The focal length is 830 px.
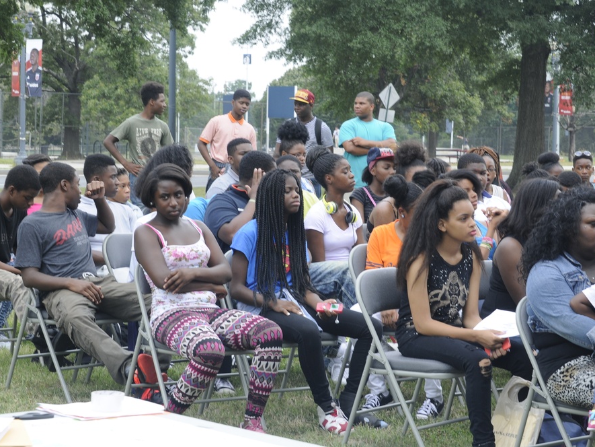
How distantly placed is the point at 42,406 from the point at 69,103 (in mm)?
40856

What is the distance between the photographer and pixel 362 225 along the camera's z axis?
244 inches

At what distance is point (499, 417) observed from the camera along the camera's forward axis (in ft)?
14.1

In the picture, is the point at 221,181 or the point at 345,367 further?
the point at 221,181

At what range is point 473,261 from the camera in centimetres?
468

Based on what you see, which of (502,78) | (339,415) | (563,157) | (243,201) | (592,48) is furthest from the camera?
(563,157)

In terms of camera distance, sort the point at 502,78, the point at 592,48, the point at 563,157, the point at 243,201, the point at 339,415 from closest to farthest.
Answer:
the point at 339,415 < the point at 243,201 < the point at 592,48 < the point at 502,78 < the point at 563,157

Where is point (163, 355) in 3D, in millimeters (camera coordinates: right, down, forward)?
(-870, 854, 5341)

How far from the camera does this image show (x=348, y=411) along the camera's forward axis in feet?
16.5

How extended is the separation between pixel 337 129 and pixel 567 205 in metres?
38.8

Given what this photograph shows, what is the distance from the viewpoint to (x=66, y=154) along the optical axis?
4025 centimetres

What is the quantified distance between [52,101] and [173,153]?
3832cm

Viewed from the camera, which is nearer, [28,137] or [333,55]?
[333,55]

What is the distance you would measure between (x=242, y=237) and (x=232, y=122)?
4.52 metres

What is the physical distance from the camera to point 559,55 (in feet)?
67.0

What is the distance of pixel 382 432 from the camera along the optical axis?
4845 millimetres

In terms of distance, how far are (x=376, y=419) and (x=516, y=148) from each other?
18.0 metres

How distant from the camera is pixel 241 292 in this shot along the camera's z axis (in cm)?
508

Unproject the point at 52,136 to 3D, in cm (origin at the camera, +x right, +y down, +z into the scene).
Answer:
(-1225, -433, 4134)

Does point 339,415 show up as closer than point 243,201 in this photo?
Yes

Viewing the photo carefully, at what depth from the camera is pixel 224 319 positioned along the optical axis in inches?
188

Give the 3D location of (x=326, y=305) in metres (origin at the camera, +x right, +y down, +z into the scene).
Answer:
(0.17, 0.49, 4.93)

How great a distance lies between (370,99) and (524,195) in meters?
4.44
